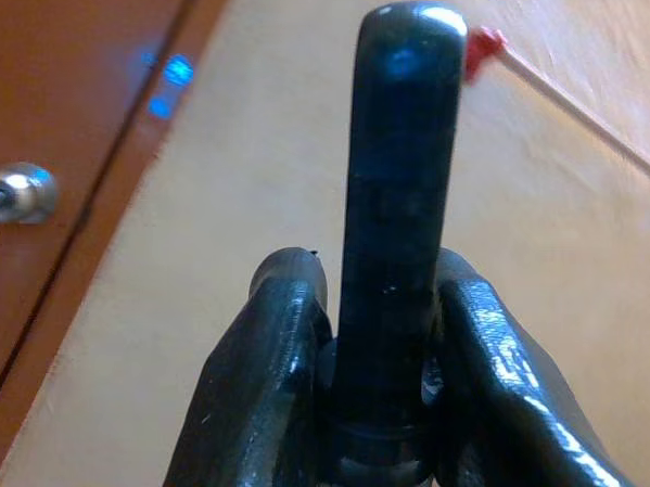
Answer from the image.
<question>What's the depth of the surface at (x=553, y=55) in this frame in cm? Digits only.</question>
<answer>55.9</answer>
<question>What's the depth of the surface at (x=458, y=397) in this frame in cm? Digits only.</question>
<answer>6.6</answer>
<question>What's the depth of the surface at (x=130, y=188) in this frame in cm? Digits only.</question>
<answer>47.4</answer>
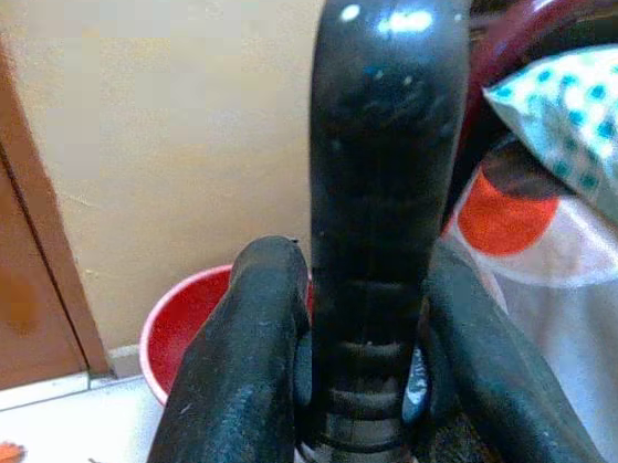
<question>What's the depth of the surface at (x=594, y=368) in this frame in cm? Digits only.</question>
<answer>41.0</answer>
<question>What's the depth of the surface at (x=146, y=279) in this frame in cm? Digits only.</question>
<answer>71.7</answer>
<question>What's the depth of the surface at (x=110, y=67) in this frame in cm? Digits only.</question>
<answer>48.6</answer>
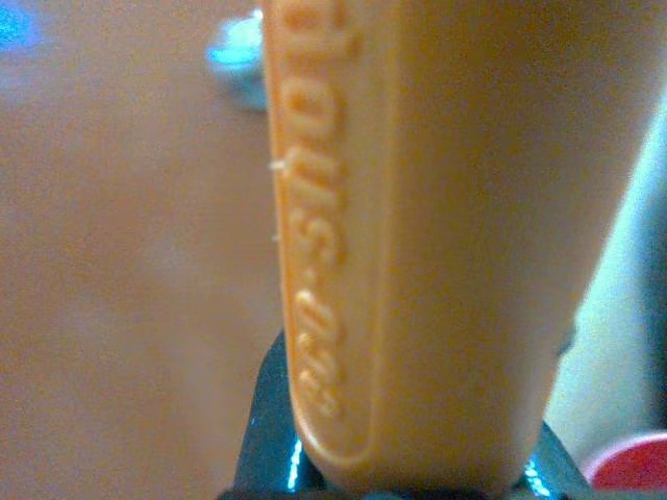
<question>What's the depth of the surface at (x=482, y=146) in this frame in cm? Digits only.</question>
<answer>4.1</answer>
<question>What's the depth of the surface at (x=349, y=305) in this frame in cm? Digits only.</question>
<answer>5.3</answer>
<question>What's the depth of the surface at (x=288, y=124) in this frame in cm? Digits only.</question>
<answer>5.0</answer>
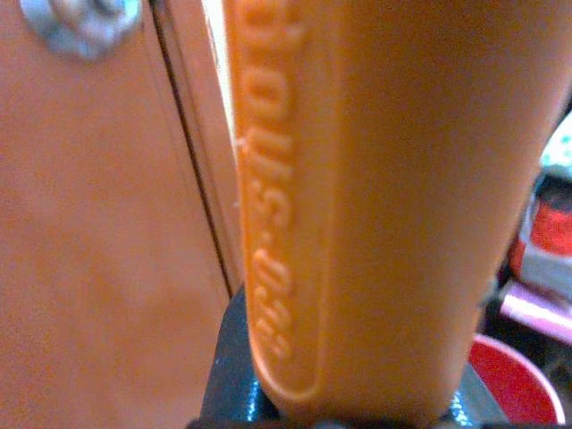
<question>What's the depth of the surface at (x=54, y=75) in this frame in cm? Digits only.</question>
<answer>26.1</answer>
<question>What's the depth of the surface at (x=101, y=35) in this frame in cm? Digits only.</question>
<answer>27.4</answer>
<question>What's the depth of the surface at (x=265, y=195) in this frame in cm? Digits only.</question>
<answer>5.4</answer>
